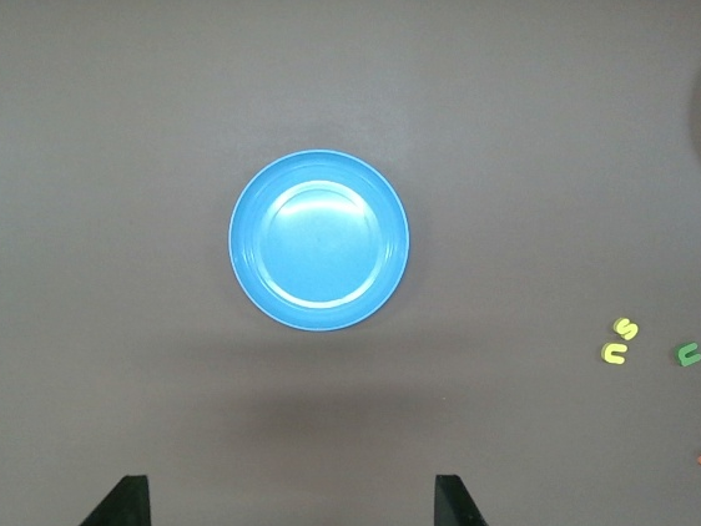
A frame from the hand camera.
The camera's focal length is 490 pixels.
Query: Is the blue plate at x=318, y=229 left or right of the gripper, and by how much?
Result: 3 millimeters to the right.
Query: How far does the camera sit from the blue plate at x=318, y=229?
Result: 543 millimeters.
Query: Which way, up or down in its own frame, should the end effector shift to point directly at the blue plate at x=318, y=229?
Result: Up.
